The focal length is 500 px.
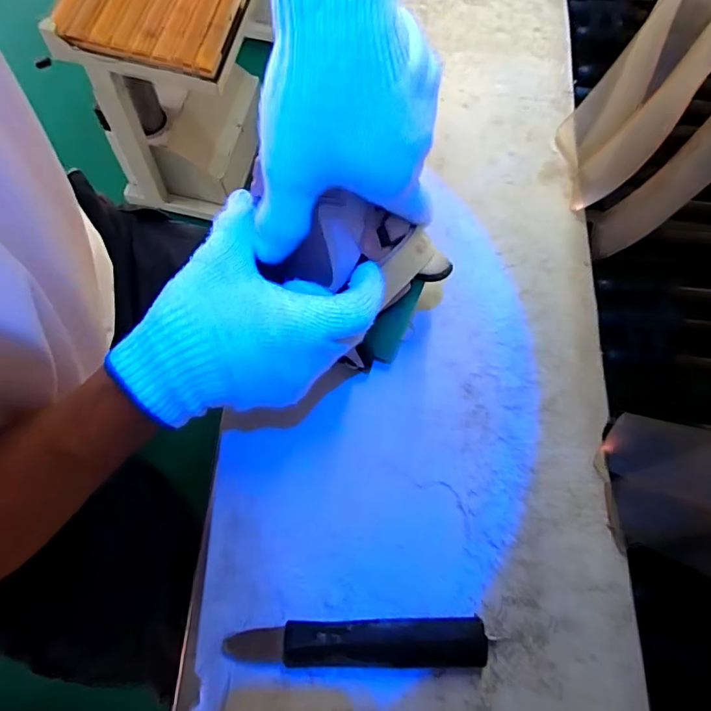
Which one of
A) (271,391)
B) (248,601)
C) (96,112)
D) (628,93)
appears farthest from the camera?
(96,112)

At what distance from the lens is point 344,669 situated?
0.327m

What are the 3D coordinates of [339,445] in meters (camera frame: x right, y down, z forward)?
(-0.012, 0.068, 0.379)

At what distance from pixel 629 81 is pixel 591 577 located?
1.280 ft

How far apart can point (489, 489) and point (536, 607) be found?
0.084 metres

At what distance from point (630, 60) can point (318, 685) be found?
1.691 ft

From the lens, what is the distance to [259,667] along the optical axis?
1.061 ft

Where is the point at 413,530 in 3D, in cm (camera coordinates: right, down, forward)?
(4.2, 12.6, 36.2)

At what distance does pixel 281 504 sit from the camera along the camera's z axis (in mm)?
361

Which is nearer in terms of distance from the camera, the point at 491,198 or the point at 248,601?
the point at 248,601

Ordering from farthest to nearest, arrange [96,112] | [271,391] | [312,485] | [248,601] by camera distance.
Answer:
[96,112] > [312,485] > [248,601] > [271,391]

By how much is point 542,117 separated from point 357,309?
34.3 cm

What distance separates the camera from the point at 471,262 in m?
0.437

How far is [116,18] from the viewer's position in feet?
2.714

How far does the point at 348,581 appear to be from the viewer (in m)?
0.347

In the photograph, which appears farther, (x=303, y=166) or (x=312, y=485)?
(x=312, y=485)

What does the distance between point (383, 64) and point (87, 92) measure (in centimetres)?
88.5

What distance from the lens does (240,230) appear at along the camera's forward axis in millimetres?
304

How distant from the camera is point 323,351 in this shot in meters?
0.298

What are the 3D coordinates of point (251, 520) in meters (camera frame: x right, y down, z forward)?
(-0.073, 0.116, 0.354)

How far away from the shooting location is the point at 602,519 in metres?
0.368

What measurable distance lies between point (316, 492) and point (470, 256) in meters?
0.237

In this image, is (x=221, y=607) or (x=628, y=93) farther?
(x=628, y=93)
